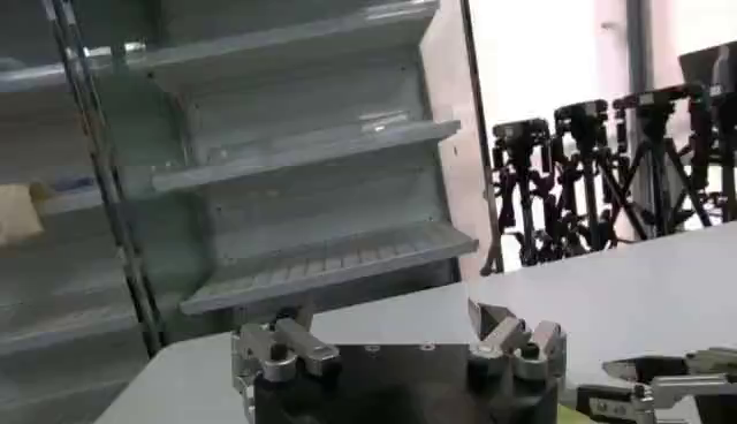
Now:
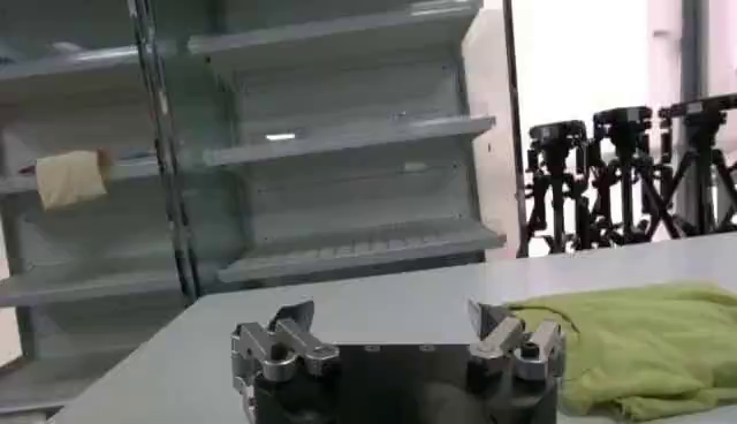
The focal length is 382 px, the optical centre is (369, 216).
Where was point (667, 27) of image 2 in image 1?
[613, 18]
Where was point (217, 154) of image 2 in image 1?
[168, 179]
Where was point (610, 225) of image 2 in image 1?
[576, 217]
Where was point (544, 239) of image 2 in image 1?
[514, 235]
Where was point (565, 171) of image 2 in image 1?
[531, 168]
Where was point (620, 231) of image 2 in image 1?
[585, 222]
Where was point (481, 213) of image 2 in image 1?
[452, 216]
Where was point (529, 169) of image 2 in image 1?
[495, 168]
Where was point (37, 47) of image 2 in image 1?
out of view
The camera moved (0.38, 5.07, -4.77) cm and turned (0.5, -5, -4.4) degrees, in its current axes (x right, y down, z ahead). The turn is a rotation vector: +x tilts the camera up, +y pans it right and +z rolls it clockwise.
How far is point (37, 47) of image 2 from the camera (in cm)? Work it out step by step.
Same point in image 1: out of view, so can't triangulate
Depth by eye ≈ 145.9 cm
